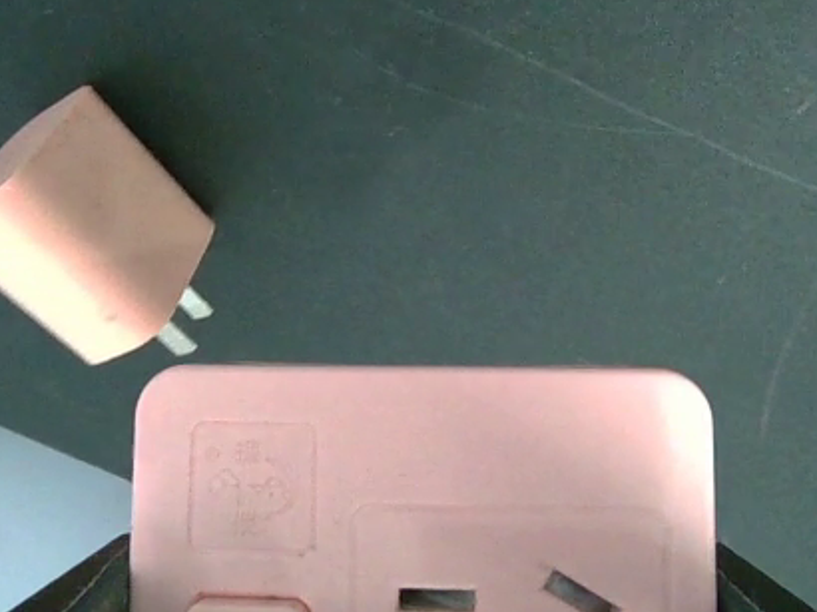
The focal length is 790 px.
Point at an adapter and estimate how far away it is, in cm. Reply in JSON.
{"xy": [407, 571], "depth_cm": 8.0}
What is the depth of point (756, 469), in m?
0.243
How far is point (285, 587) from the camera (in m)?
0.081
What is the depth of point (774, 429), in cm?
22.9
